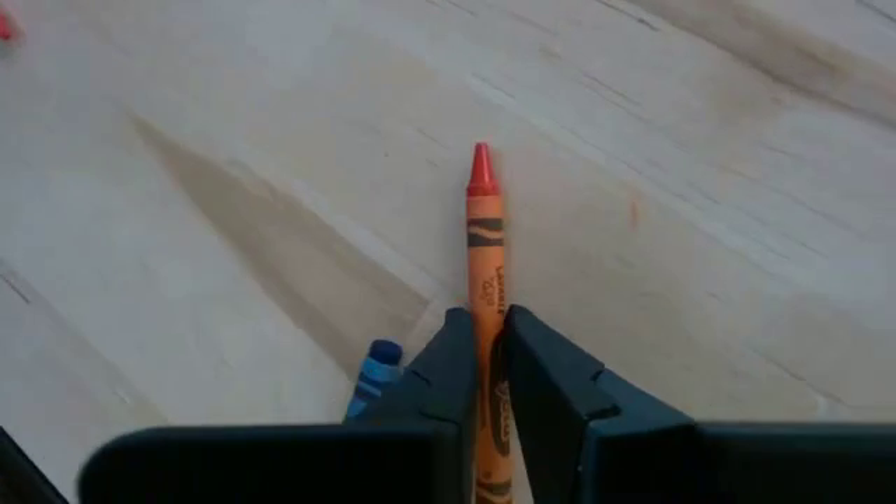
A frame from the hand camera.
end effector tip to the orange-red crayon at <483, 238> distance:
3.1 cm
